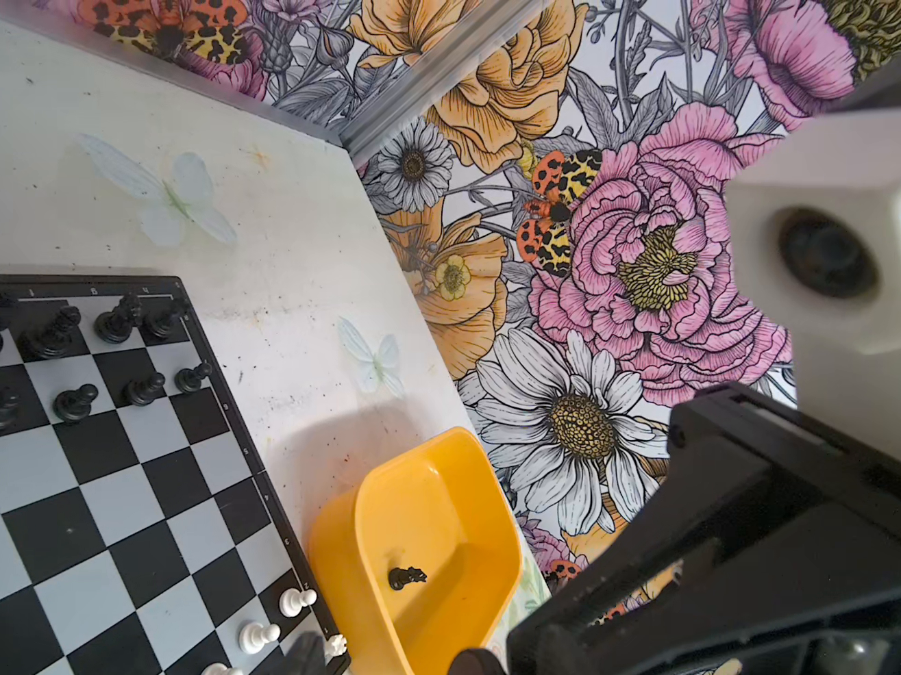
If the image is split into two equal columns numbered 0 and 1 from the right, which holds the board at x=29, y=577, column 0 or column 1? Column 1
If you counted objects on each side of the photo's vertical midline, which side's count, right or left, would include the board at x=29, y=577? Left
